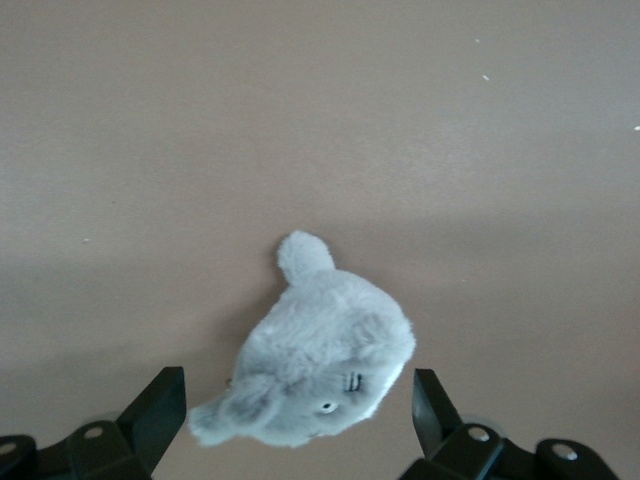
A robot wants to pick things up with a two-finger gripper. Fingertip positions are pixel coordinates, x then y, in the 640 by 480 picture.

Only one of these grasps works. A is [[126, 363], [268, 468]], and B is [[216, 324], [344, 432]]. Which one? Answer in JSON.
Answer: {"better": "B", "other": "off_balance"}

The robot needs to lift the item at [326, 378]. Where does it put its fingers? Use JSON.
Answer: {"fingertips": [[235, 302], [334, 438]]}

